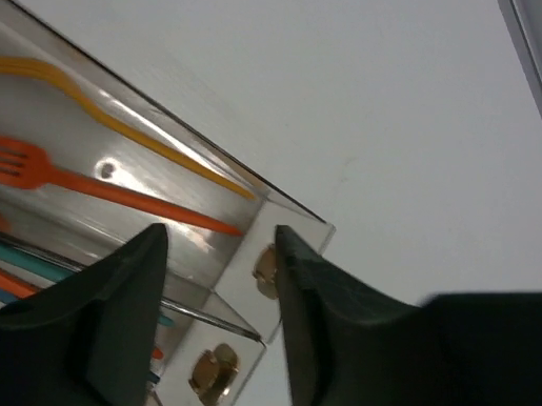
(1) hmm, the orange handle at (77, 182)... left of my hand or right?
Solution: left
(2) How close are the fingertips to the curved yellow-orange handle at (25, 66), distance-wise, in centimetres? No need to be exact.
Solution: 13 centimetres
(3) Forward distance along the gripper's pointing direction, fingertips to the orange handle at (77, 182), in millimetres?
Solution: 58 millimetres
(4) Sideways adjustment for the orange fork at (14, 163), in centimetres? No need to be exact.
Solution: 10 centimetres left
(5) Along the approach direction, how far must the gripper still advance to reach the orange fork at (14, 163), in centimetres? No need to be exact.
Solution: 5 centimetres
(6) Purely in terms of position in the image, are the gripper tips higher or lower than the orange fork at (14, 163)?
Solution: lower
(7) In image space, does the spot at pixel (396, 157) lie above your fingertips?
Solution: yes
